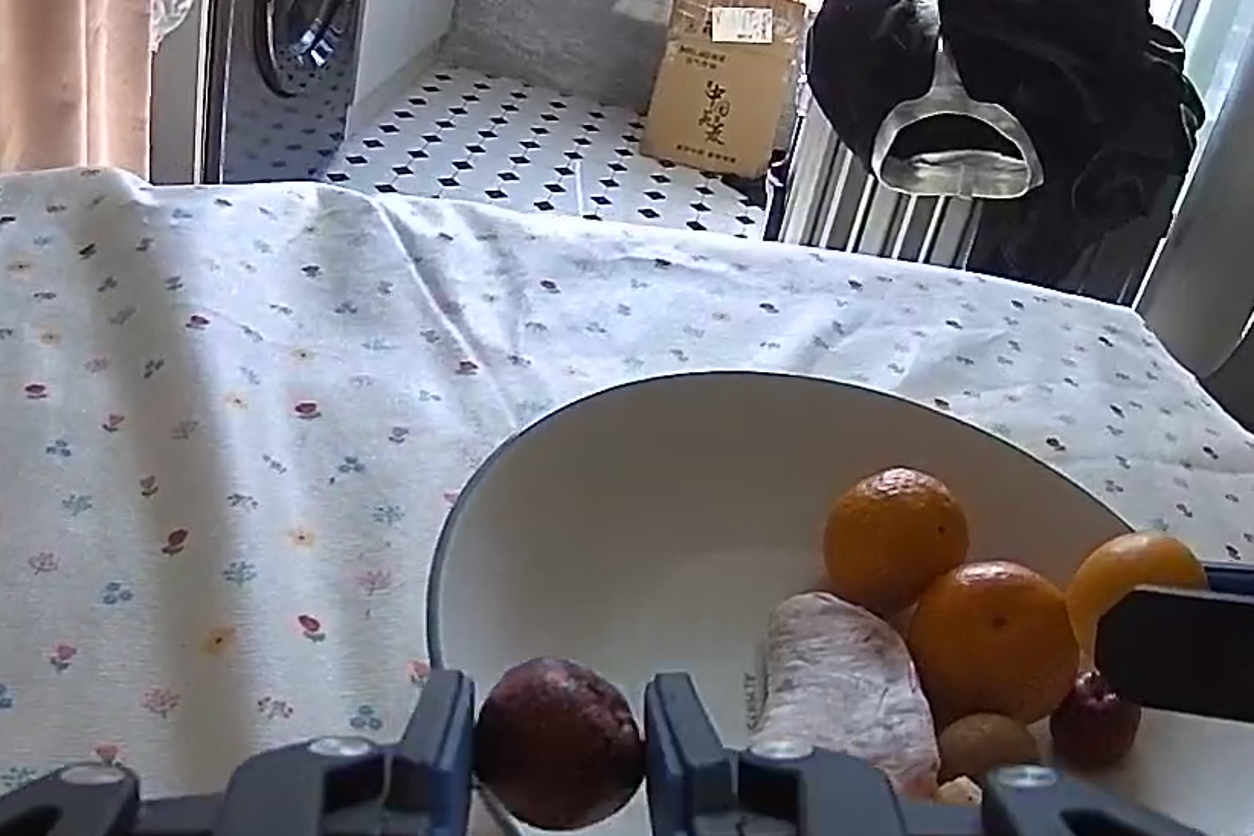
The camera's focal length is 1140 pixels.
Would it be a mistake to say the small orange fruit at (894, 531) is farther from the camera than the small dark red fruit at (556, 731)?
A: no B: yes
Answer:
A
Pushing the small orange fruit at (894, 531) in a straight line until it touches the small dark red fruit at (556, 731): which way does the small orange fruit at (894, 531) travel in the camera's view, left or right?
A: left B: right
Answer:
A
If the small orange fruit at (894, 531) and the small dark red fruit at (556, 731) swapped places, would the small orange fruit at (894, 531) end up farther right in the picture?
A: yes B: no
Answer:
B
